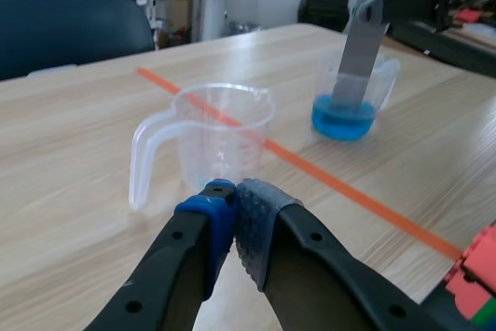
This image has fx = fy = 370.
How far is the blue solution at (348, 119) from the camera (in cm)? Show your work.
Physical size ~ 7.4 cm
Edge pixels: (312, 112), (371, 124)
Size in the image = sqrt((371 - 312)**2 + (124 - 112)**2) = 60 px
Distance from the camera = focal length * physical size / size in the image = 370 * 7.4 / 60 = 45.6 cm
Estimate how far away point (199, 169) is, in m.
0.340
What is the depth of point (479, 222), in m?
0.359
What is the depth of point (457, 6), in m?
0.376
